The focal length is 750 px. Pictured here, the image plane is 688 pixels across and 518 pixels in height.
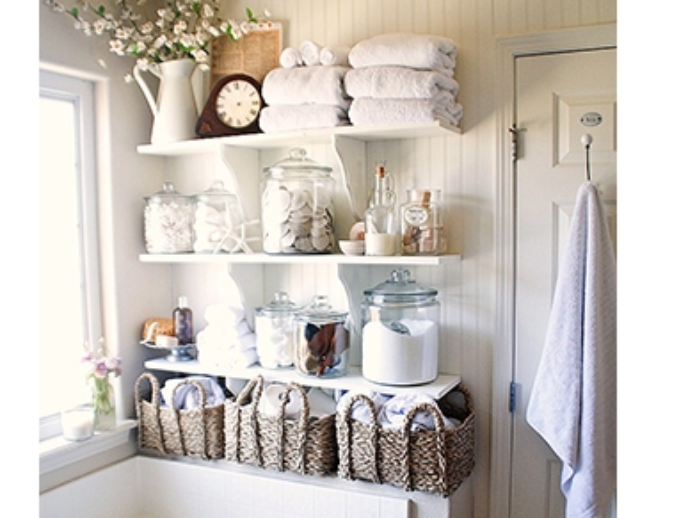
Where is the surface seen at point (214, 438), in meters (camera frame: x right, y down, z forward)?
(-0.40, 0.56, 2.30)

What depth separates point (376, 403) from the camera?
2.09 meters

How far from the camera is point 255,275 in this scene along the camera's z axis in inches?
95.8

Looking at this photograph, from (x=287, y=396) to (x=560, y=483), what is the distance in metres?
0.83

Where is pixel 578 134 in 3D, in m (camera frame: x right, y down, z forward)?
(0.64, -0.34, 2.10)

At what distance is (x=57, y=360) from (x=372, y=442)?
1.03 metres

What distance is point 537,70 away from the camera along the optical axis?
2.13 metres

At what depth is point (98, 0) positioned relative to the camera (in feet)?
7.73

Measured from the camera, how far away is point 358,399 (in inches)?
81.7

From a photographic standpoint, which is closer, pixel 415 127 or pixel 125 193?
pixel 415 127

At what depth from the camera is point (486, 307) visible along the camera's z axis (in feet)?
7.22

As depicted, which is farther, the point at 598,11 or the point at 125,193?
the point at 125,193

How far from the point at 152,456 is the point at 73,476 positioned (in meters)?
0.28

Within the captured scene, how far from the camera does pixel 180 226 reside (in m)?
2.41

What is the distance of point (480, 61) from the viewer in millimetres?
2175

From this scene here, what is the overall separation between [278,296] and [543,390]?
0.84 metres

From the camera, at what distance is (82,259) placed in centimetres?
238

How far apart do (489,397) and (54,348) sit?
135 cm

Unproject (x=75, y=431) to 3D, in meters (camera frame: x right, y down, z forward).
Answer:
(-0.81, 0.52, 2.22)

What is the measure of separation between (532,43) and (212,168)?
3.54 feet
